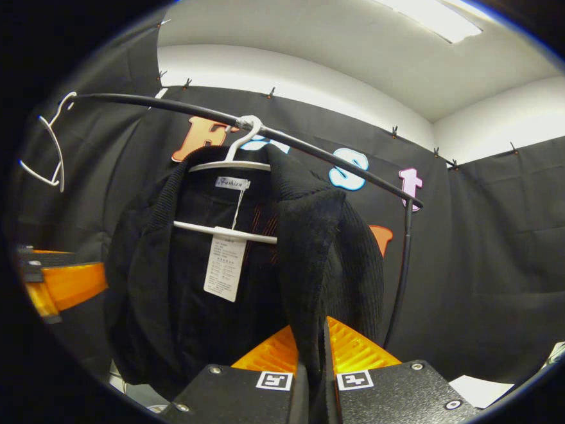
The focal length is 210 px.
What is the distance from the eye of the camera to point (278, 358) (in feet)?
0.277

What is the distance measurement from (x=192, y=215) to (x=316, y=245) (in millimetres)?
206

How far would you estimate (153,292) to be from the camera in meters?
0.210

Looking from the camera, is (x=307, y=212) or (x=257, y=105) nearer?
(x=307, y=212)

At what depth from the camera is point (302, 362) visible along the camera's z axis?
82 millimetres

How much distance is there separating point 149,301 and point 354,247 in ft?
0.876

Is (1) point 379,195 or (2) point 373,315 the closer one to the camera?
(2) point 373,315

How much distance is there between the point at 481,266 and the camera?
0.729 m

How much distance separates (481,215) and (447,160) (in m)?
0.563

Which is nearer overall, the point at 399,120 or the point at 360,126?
the point at 360,126

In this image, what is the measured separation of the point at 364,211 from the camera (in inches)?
35.82

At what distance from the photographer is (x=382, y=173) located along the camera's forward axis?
3.245 ft

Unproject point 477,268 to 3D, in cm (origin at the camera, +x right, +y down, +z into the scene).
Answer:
(113.4, 37.1, 75.4)

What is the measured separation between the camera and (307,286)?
118 mm

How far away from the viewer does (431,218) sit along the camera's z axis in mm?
978

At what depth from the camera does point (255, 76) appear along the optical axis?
1529 millimetres

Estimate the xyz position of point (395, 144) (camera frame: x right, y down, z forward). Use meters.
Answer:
(0.681, -0.492, 1.074)

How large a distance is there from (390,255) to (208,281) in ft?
2.946

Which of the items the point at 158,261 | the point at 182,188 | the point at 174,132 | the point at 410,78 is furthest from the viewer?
the point at 410,78

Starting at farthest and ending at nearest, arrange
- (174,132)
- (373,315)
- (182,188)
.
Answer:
1. (174,132)
2. (182,188)
3. (373,315)

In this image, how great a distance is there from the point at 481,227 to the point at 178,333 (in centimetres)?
149.6

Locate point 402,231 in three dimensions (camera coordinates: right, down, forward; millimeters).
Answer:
(607, 110, 916)
